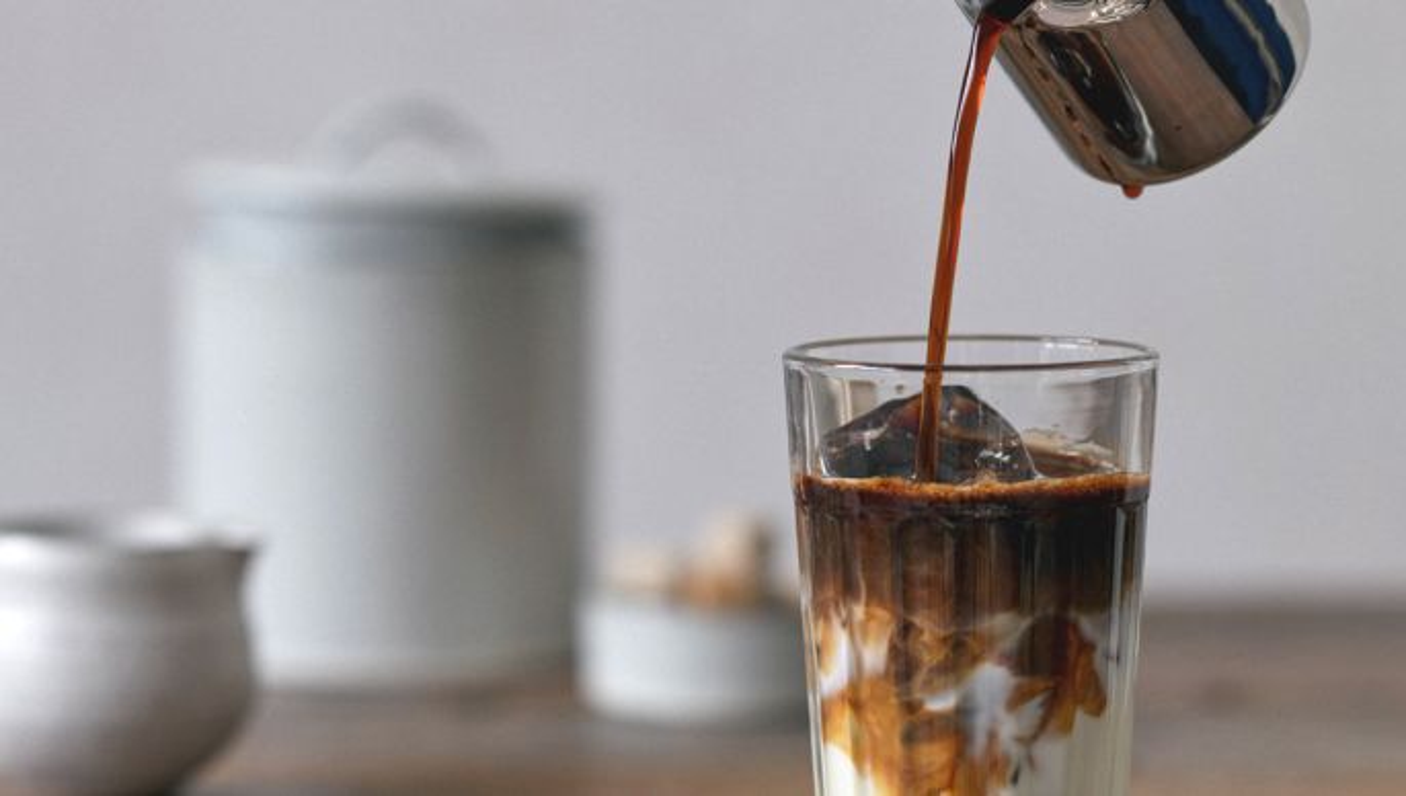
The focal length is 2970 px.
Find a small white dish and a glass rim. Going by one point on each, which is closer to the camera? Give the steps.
Small white dish: pixel (690, 661), depth ~ 90.4 cm
Glass rim: pixel (1078, 364), depth ~ 64.4 cm
Comparison: 64.4 < 90.4
Closer to the camera: glass rim
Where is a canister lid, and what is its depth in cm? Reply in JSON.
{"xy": [386, 177], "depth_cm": 96.0}
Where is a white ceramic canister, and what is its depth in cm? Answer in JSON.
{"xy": [388, 403], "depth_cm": 94.7}
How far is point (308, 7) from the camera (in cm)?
126.2
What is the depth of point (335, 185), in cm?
94.9
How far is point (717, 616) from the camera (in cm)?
91.2
